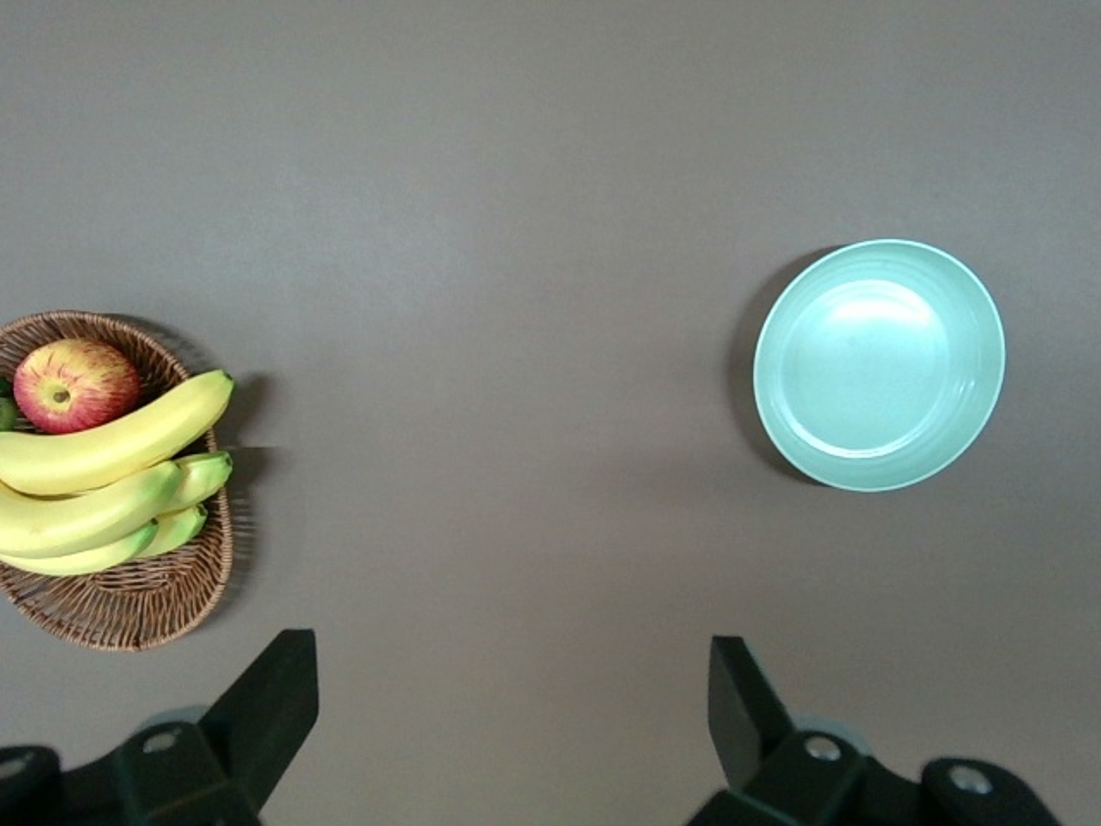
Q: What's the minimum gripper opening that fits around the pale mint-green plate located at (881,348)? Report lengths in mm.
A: 195 millimetres
